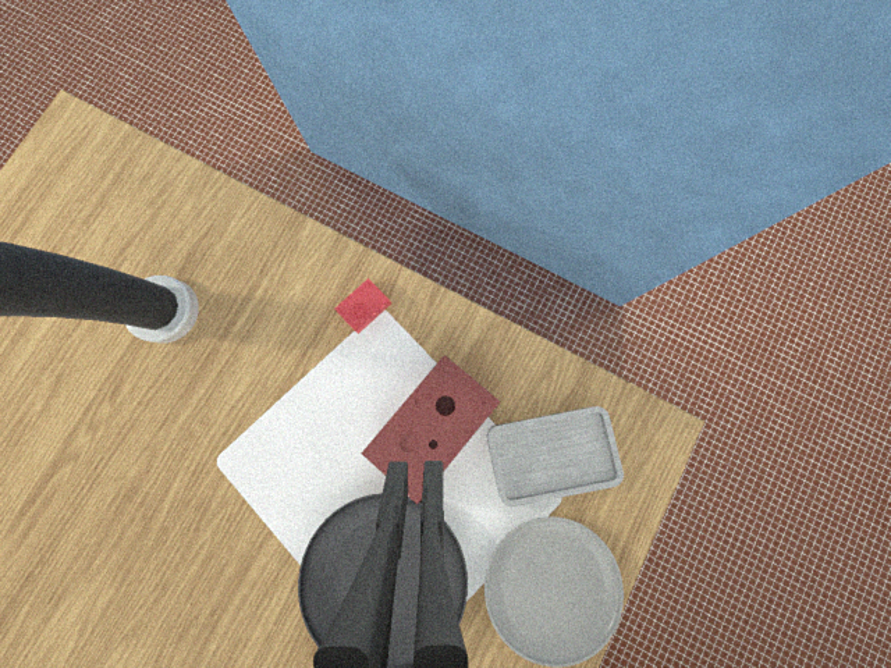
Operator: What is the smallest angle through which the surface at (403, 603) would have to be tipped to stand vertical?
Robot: 90 degrees
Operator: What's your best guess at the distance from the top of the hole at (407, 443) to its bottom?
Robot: 0.4 cm
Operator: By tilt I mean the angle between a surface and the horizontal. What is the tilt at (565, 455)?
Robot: 0 degrees
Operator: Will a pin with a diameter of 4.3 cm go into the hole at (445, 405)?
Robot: no
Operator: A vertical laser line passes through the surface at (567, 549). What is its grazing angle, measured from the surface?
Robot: 90 degrees
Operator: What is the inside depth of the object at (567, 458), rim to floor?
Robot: 1.1 cm
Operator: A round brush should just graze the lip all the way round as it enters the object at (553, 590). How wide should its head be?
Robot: 16.0 cm
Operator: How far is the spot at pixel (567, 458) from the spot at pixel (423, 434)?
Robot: 18.9 cm
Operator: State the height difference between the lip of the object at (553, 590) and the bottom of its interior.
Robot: 1.1 cm
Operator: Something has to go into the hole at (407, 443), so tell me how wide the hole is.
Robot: 1.9 cm
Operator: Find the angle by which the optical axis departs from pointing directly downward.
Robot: 9 degrees
